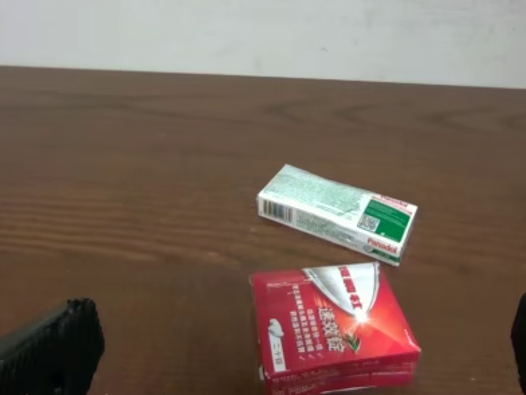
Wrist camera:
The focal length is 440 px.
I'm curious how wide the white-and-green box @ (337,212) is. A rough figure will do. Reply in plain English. The estimated width of the white-and-green box @ (337,212) is 5 cm.
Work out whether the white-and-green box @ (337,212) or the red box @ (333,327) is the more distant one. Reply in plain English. Looking at the white-and-green box @ (337,212) and the red box @ (333,327), the one further back is the white-and-green box.
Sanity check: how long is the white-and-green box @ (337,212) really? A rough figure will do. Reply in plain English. A ruler laid along the white-and-green box @ (337,212) would read about 12 cm.
